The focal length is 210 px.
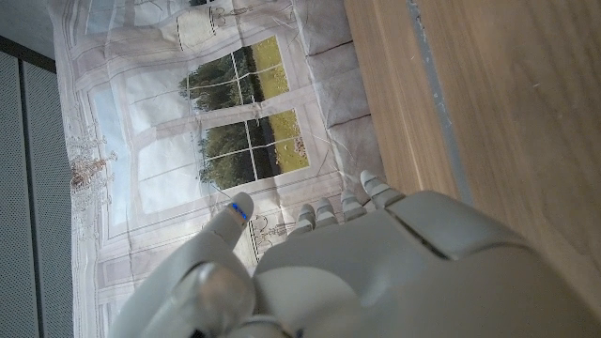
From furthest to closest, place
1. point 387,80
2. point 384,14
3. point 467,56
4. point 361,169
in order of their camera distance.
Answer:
point 361,169, point 387,80, point 384,14, point 467,56

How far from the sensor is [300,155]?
0.491 meters

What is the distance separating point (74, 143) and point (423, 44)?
0.869 metres

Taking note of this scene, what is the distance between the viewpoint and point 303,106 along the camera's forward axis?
20.44 inches

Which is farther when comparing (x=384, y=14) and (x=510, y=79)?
(x=384, y=14)

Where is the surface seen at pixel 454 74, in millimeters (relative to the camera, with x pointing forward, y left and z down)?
(194, -148, -85)

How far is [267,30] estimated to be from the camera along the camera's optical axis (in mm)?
560

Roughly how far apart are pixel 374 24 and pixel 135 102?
0.581 m

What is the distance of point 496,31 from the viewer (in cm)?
14.5

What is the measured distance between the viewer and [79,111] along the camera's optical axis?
1.973 ft

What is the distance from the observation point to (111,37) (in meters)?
0.607

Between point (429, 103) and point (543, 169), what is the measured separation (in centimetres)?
13.2

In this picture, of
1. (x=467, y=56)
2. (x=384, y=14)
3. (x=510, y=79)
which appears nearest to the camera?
(x=510, y=79)

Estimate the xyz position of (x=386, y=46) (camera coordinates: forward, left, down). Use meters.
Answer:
(0.329, -0.142, -0.186)

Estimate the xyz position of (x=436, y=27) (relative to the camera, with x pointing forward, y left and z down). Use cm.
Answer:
(20.6, -13.8, -13.3)

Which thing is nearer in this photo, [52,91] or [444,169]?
[444,169]

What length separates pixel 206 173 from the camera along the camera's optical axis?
19.06 inches

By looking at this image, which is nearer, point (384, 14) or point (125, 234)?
point (384, 14)

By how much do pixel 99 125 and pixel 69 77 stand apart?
0.185 metres

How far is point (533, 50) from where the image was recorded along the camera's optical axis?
125 mm

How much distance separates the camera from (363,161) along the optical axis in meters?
0.485

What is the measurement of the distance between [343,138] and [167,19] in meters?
0.618
